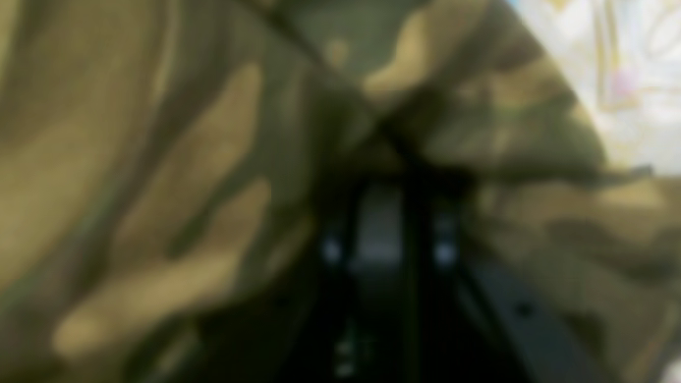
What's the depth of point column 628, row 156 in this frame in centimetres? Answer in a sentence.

It's 12.6 cm away.

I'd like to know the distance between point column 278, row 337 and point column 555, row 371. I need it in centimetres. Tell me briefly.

Close to 3.8 cm.

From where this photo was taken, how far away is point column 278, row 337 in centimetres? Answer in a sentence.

I'd estimate 7.6 cm.

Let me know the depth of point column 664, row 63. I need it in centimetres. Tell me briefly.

12.2 cm, roughly.

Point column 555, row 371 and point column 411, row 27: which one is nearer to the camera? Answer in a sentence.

It looks like point column 555, row 371 is nearer.

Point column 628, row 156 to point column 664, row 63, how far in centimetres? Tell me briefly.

Straight line: 2.2 cm.

